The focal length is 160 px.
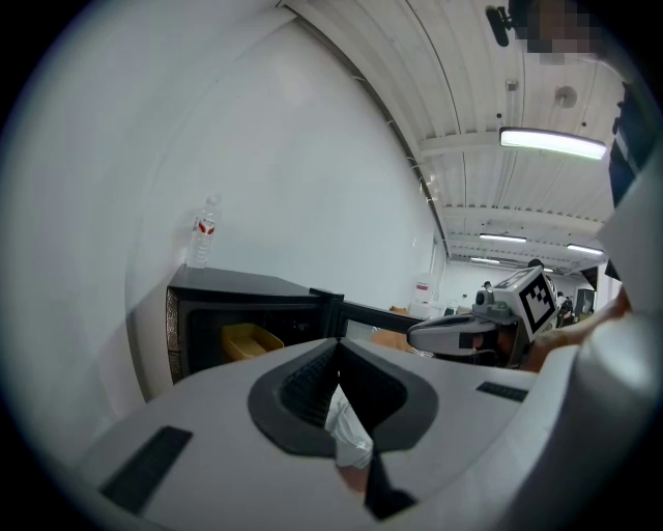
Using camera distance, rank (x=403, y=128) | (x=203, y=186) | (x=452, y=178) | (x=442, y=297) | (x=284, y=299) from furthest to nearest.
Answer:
1. (x=442, y=297)
2. (x=452, y=178)
3. (x=403, y=128)
4. (x=203, y=186)
5. (x=284, y=299)

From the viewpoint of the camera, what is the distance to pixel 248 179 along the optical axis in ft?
1.742

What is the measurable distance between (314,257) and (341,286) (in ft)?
1.023

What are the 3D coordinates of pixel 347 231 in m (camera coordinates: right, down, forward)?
(0.090, -0.215, 1.007)

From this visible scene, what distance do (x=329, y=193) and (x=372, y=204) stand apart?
0.477 metres

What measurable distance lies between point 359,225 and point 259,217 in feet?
2.330

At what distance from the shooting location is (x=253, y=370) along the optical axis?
0.060 meters

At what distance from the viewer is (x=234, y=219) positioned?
52.3 centimetres

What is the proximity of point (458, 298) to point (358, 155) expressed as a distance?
5251 millimetres

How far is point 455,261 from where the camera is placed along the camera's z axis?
14.068 feet

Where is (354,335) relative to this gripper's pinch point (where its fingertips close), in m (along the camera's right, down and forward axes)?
(0.047, 0.134, 0.279)

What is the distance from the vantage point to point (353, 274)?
1.115 meters

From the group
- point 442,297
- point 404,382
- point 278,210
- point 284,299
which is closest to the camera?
point 404,382

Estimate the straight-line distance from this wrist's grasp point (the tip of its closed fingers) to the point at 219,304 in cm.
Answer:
24.0

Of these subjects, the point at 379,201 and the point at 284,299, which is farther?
the point at 379,201

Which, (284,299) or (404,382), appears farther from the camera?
(284,299)

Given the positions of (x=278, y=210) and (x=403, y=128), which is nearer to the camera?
(x=278, y=210)

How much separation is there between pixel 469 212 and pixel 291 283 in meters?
3.830

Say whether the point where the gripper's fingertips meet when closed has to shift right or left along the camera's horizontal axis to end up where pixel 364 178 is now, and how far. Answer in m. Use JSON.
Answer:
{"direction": "right", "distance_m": 0.218}

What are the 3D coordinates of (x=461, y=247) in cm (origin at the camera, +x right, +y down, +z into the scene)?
(398.2, -53.8, 406.5)

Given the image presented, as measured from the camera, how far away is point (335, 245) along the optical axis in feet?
3.070

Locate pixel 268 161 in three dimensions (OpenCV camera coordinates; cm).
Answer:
(-28.1, -44.7, 57.4)

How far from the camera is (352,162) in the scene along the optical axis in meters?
0.954

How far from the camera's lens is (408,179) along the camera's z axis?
68.62 inches

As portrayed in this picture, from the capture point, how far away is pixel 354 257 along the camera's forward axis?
3.594 ft

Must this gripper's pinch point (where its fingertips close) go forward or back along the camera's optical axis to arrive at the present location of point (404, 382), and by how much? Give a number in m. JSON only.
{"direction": "back", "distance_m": 0.058}

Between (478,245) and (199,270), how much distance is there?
18.555 ft
